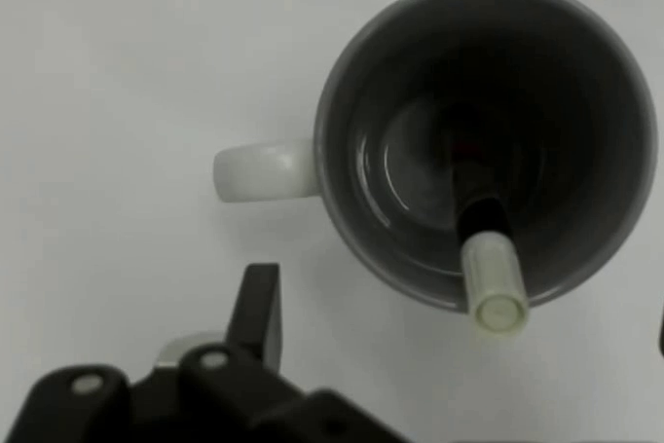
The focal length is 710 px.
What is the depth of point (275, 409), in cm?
9.7
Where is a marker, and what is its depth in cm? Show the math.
Pixel: (493, 269)
Edges: (456, 235), (510, 225)
Apparent span = √((510 − 456)² + (235 − 225)²) = 55 px
Real span ≈ 1.4 cm
Depth = focal length × real span / apparent span = 710 × 1.4 / 55 = 18.1 cm
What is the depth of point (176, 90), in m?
0.316
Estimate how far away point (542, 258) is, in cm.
19.1
